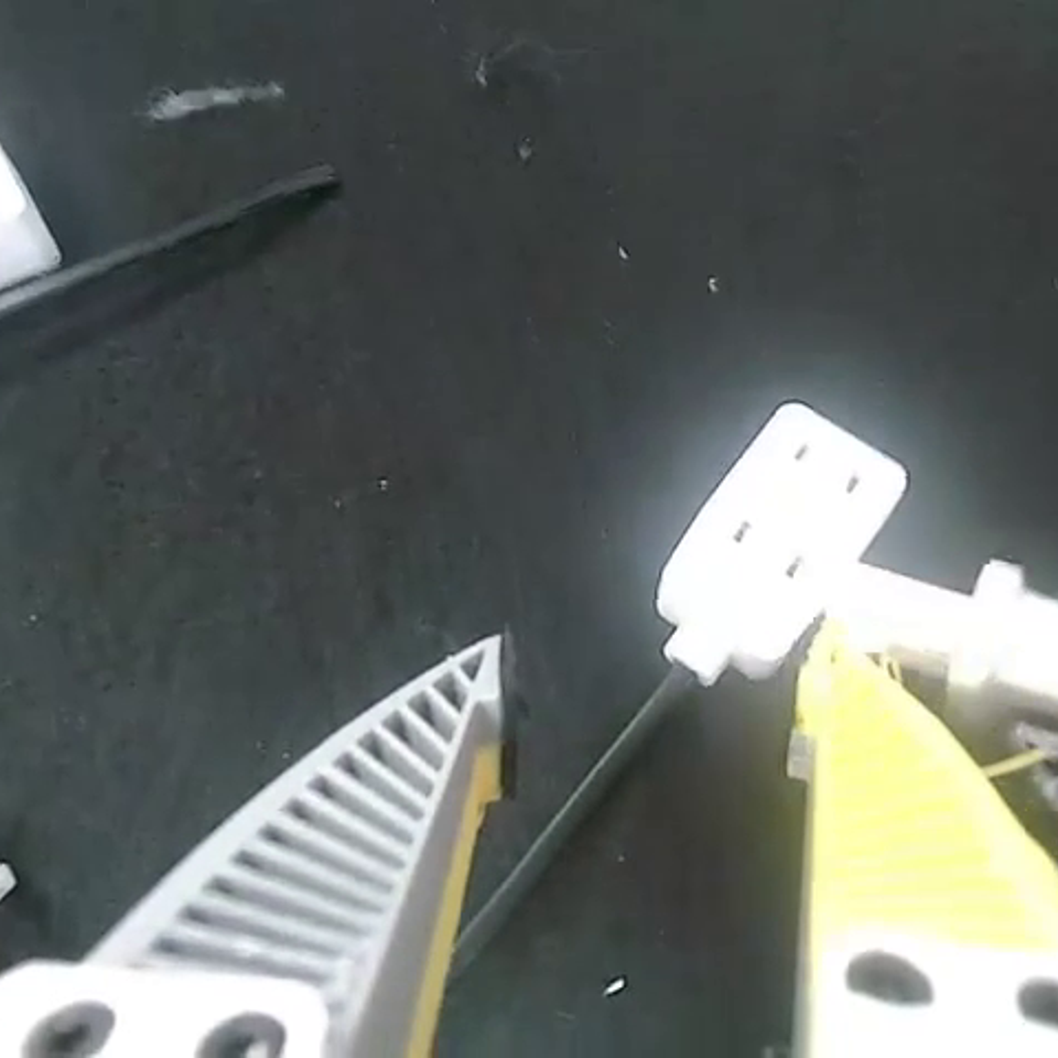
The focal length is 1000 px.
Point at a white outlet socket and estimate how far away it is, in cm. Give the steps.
Location: (785, 538)
Opposite edges: (687, 668), (849, 432)
Span in the image = √((849 − 687)² + (668 − 432)²) = 286 px
Actual span ≈ 5.8 cm
Depth = focal length × actual span / span in the image = 1000 × 5.8 / 286 = 20.3 cm
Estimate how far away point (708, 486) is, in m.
0.218
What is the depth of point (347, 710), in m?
0.194
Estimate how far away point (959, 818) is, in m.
0.091
